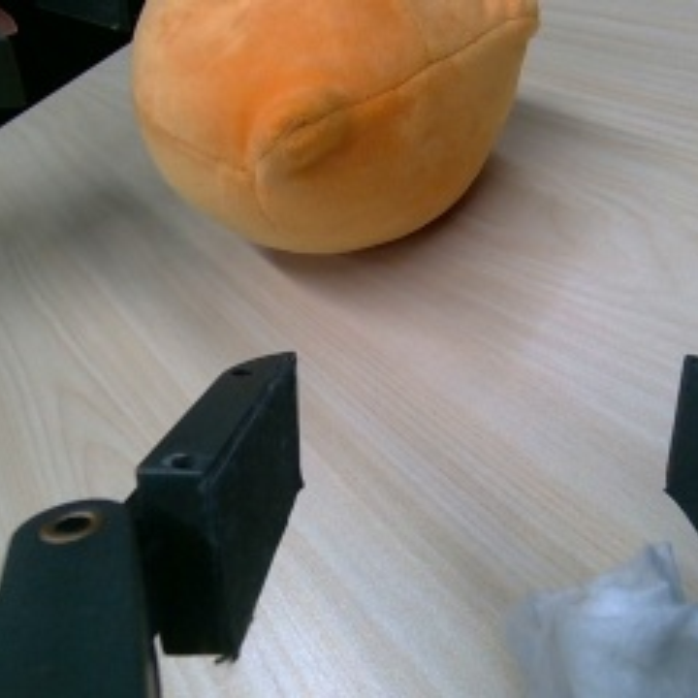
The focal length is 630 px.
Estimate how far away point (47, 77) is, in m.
0.57
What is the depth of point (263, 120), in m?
0.17
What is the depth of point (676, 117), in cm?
24.2
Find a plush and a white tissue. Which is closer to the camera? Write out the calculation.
Plush: pixel (324, 106), depth ≈ 17.2 cm
White tissue: pixel (612, 638), depth ≈ 10.2 cm
Comparison: 10.2 < 17.2
Closer to the camera: white tissue
